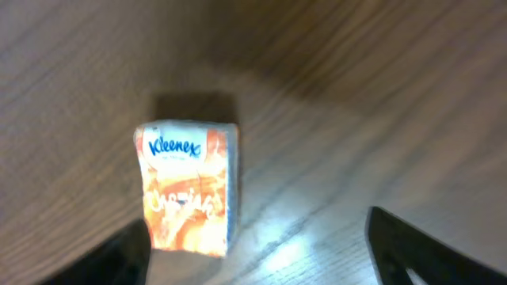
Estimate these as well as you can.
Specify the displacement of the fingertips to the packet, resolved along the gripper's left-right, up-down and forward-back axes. 1.3 inches left, 0.5 inches up and 1.8 inches forward, relative to the hand.
